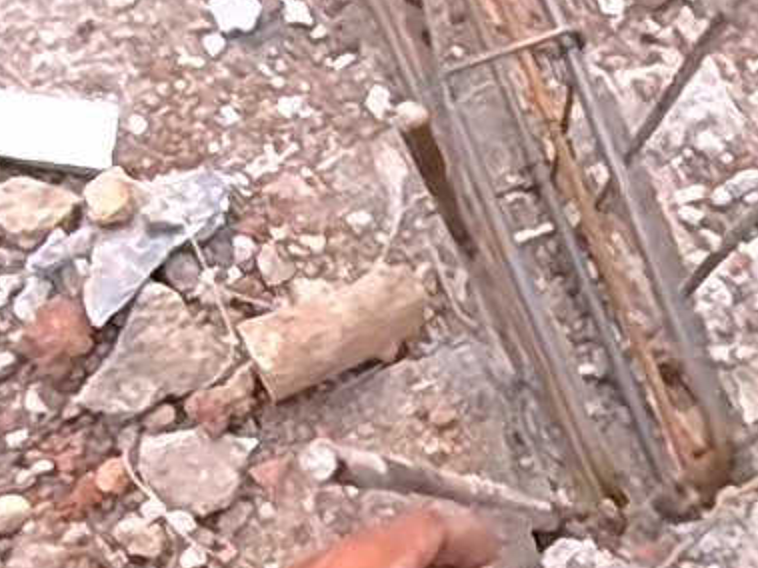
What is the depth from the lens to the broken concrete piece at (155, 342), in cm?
71.2
